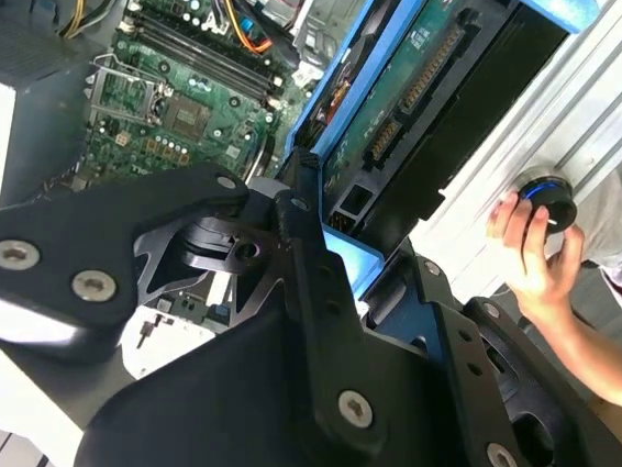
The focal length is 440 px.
Q1. depth from camera for the spot at x=610, y=386
[m]
A1. Approximately 0.628m.

Q2. Is the spot at x=33, y=140 or the spot at x=411, y=399 the nearer one?
A2. The spot at x=411, y=399 sits closer.

Q3. Where along the depth axis is the spot at x=420, y=177, counting from the camera? [m]
A3. Close to 0.121m.

Q4. Which one is deeper in the image, the spot at x=341, y=281 or the spot at x=135, y=8?
A4. The spot at x=135, y=8 is deeper.

Q5. Need depth of the spot at x=154, y=278 from the camera. [m]
A5. It's about 0.106m away.

